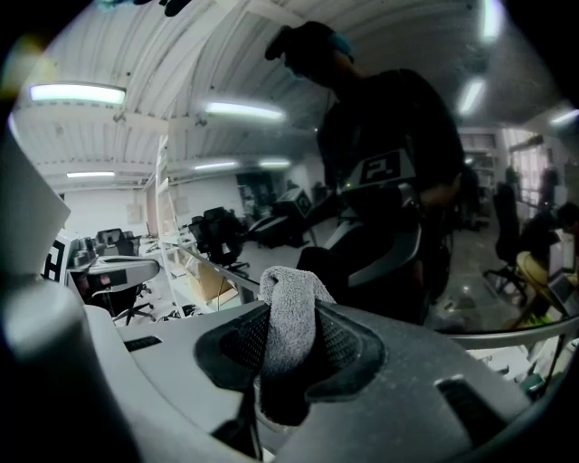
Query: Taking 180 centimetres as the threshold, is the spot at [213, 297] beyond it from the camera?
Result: no
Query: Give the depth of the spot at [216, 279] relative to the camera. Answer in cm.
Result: 81.2 centimetres
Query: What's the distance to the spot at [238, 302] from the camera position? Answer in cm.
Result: 80.1 centimetres
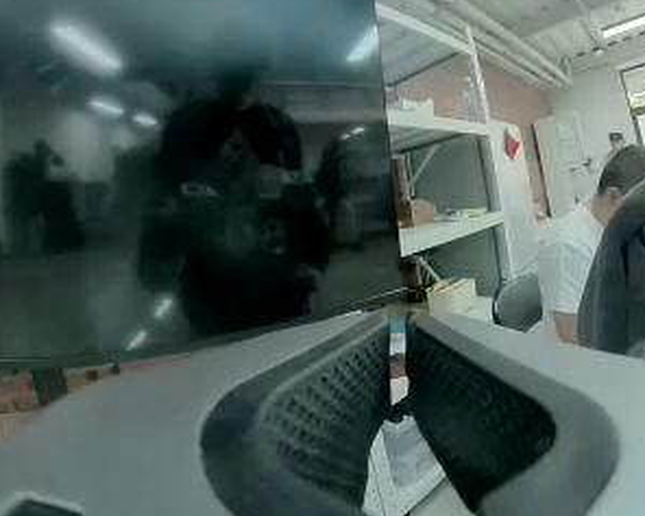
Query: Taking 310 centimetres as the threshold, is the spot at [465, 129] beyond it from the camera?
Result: no
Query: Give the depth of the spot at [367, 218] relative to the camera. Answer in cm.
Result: 53.1 centimetres
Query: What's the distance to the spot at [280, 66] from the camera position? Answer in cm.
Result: 43.6 centimetres
